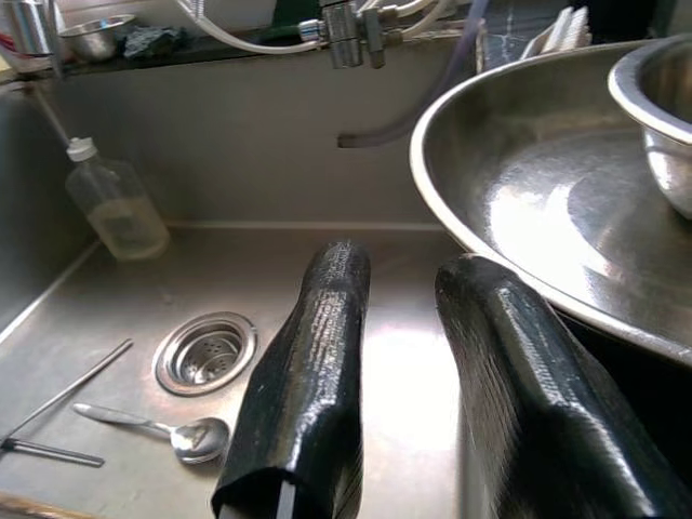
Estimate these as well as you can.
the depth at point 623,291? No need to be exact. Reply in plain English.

Somewhere near 13 cm.

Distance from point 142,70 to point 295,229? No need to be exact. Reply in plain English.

26 cm or so.

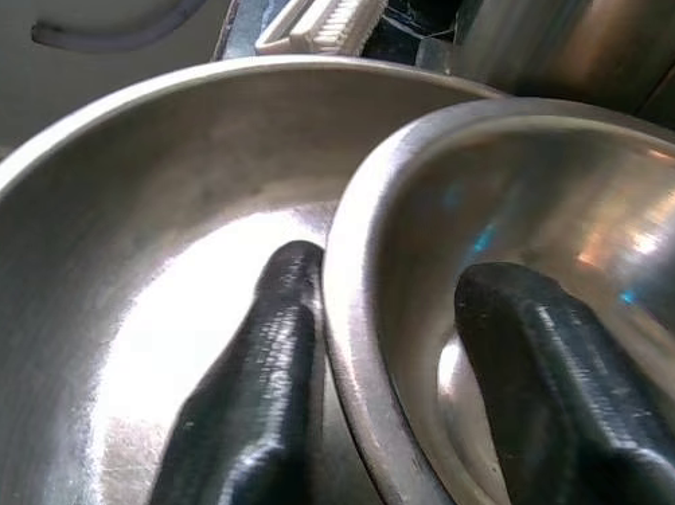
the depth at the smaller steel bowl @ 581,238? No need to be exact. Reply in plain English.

Somewhere near 14 cm.

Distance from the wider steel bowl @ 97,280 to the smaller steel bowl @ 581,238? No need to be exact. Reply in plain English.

12 cm or so.

